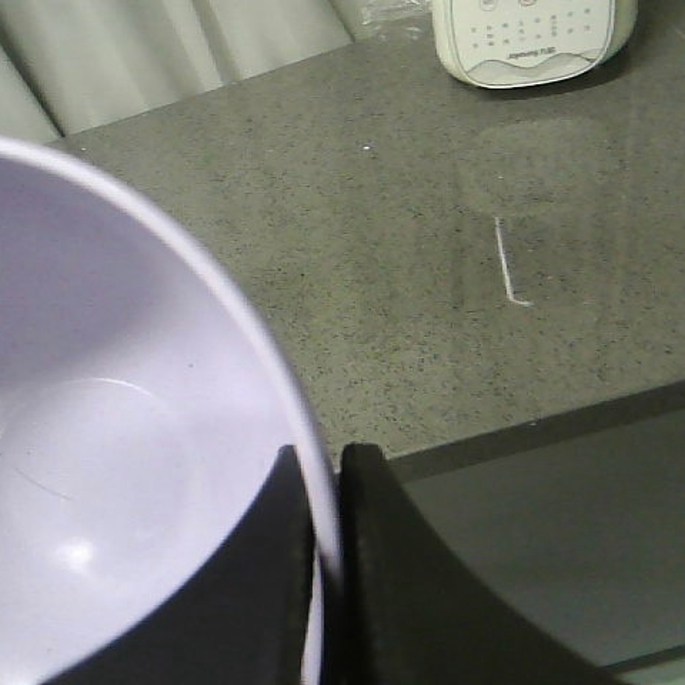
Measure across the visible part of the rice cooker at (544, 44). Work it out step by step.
Actual span ≈ 18.6 cm
Edge pixels: (435, 44), (624, 44)
Apparent span = 624 − 435 = 189 px
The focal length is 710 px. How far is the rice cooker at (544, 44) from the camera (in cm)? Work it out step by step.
Distance from the camera = focal length × actual span ÷ apparent span = 710 × 18.6 ÷ 189 = 69.9 cm
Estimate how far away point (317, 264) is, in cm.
65.8
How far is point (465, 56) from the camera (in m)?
0.725
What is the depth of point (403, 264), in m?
0.628
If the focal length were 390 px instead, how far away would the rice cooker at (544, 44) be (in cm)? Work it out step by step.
Distance from the camera = focal length × actual span ÷ apparent span = 390 × 18.6 ÷ 189 = 38.4 cm
